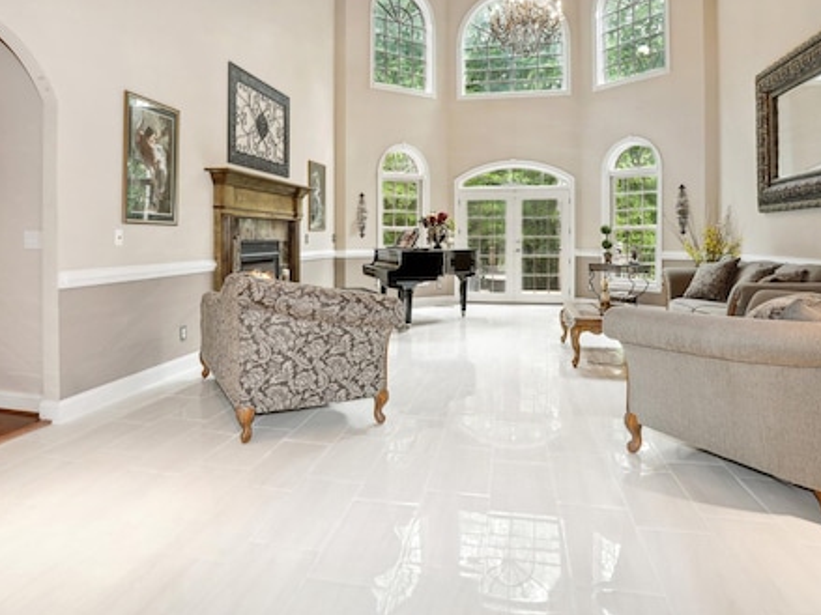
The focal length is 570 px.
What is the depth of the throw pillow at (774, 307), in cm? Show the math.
Edge pixels: (748, 308), (798, 295)
Real span ≈ 22.0 cm
Span in pixels = sqrt((798 - 748)^2 + (308 - 295)^2) = 52 px
Depth = focal length * real span / span in pixels = 570 * 22.0 / 52 = 241.2 cm
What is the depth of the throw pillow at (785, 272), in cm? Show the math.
Edge pixels: (761, 279), (807, 279)
Real span ≈ 36.0 cm
Span in pixels = 807 - 761 = 46 px
Depth = focal length * real span / span in pixels = 570 * 36.0 / 46 = 446.1 cm
